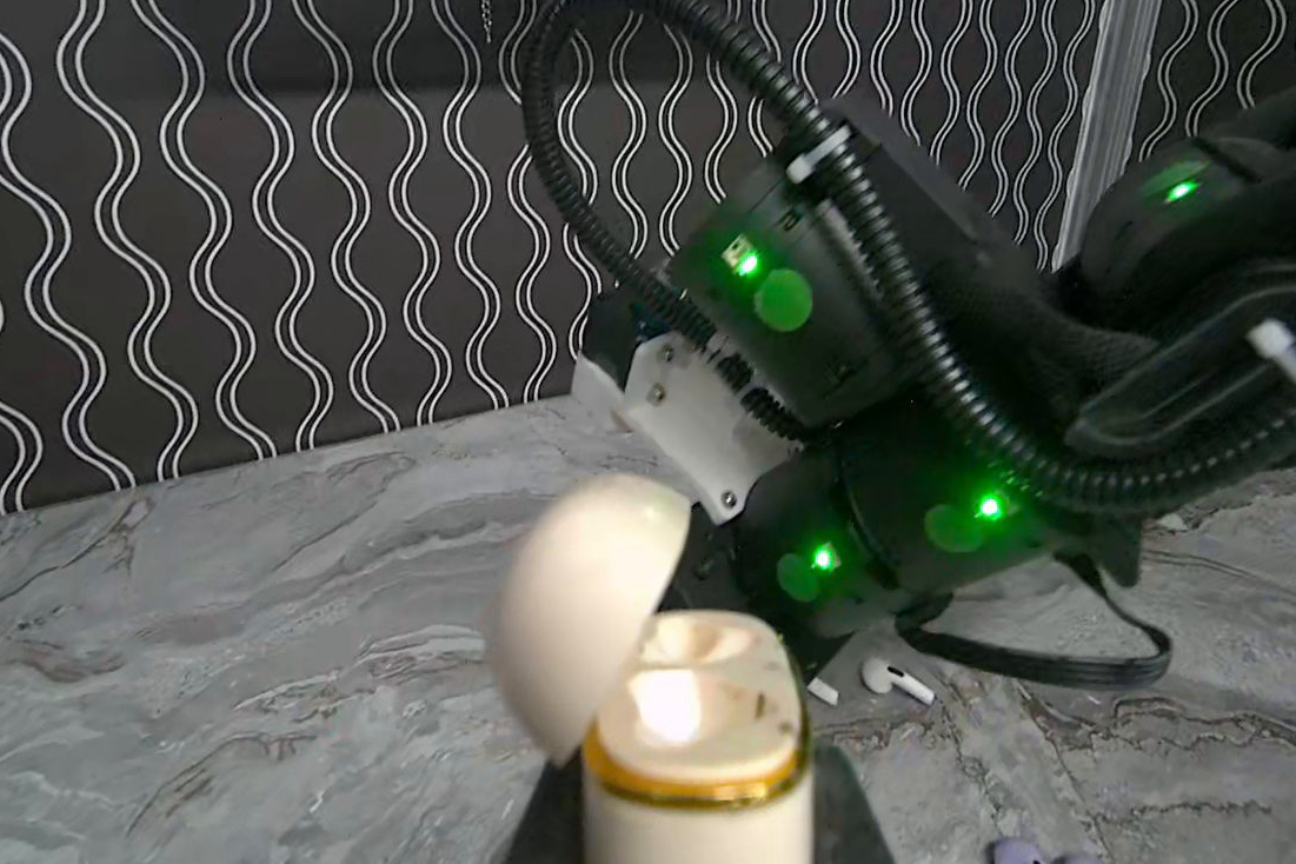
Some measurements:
the cream case z-depth: 0.07 metres
the lid @ x=583, y=609 depth estimate: 0.07 metres
the earbud @ x=1015, y=853 z distance from camera: 0.29 metres
